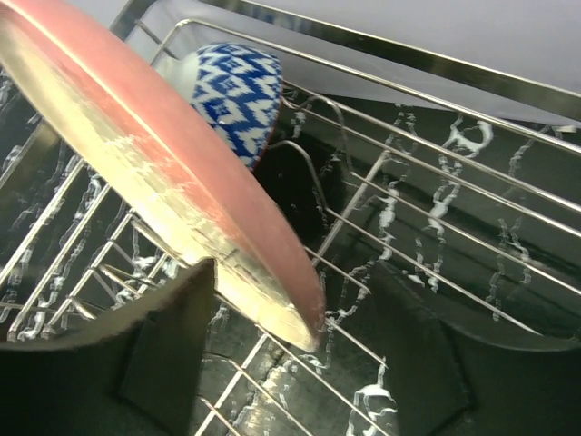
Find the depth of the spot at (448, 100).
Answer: around 25.4 centimetres
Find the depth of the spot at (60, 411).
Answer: around 5.6 centimetres
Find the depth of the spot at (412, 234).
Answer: around 24.5 centimetres
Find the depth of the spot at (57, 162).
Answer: around 40.7 centimetres
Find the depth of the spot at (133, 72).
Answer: around 9.2 centimetres
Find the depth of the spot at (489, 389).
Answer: around 5.6 centimetres
